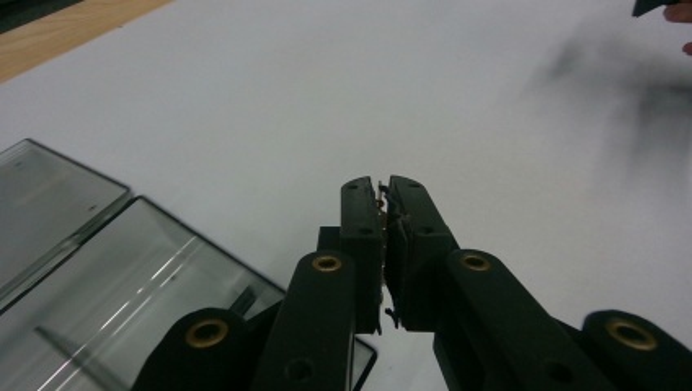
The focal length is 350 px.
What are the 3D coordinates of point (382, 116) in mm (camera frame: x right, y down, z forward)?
(29, -58, 263)

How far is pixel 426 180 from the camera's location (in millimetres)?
231

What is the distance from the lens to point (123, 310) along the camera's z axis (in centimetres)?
16.8

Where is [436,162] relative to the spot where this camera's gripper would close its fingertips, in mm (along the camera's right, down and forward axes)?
(52, -29, 128)

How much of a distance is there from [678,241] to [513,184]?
10.3 centimetres

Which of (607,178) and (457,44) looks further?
(457,44)

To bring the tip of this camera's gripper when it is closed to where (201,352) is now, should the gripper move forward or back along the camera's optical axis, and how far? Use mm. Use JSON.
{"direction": "back", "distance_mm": 58}

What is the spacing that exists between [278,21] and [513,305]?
33.3 cm

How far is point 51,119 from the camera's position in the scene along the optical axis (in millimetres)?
234

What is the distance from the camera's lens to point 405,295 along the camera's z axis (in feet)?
0.25

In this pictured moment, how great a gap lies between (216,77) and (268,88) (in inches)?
1.66

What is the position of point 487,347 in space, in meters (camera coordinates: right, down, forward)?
(0.022, 0.023, 0.054)

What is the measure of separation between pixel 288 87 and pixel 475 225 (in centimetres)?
17.0

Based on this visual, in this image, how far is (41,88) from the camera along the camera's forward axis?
0.820 ft

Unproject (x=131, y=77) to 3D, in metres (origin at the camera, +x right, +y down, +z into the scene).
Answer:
(-0.161, -0.089, 0.265)

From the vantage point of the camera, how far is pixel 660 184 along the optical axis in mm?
246

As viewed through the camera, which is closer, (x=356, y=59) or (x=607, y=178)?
(x=607, y=178)

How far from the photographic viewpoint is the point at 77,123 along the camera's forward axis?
0.767ft

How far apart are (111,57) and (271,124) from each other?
0.15m

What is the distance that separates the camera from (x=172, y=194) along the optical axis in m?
0.21

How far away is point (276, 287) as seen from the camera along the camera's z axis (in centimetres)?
18.1

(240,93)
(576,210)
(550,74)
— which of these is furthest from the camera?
(550,74)

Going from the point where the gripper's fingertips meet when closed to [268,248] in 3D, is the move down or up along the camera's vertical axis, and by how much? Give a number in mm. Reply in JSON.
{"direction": "down", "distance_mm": 23}

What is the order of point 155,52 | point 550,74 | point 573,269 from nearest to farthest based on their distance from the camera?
point 573,269 → point 155,52 → point 550,74

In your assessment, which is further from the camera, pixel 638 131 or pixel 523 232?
pixel 638 131

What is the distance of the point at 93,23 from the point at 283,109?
0.20 m

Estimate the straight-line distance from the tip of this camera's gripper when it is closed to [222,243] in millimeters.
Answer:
113
